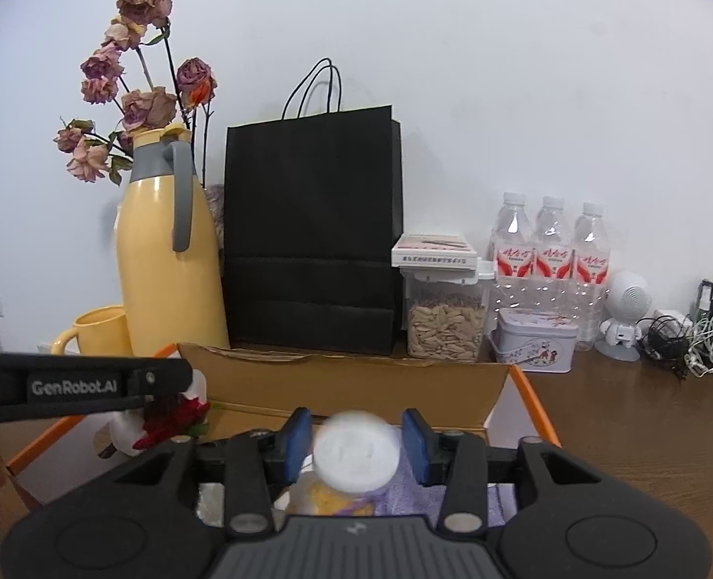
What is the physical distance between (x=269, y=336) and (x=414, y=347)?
213mm

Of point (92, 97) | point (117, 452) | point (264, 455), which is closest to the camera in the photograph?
point (264, 455)

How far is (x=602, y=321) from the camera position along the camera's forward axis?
48.7 centimetres

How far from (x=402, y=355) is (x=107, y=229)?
2.386 feet

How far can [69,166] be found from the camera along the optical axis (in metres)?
0.40

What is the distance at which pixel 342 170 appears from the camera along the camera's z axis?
0.45 metres

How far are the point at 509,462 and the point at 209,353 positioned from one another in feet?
1.03

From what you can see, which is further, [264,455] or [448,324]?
[448,324]

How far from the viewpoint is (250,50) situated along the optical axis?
0.54m

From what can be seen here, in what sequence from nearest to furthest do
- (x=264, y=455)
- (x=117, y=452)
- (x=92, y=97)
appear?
(x=264, y=455) < (x=117, y=452) < (x=92, y=97)

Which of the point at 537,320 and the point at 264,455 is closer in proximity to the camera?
the point at 264,455

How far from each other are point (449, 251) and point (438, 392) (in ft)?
0.56

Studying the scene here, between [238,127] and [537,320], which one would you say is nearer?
[537,320]

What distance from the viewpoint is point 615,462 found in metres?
0.24

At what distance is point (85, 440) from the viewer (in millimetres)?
199

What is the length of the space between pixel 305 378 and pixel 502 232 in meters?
0.36

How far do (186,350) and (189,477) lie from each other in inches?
11.82

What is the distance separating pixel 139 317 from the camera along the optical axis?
1.297 ft

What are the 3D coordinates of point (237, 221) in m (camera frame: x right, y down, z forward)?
(-0.173, -0.102, 0.507)

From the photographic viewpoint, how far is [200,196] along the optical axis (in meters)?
0.41

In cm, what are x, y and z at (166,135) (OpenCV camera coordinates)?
(-22.7, -19.2, 36.8)

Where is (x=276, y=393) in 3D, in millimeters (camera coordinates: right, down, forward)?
(-77, 98, 332)

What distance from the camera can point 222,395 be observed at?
1.136ft
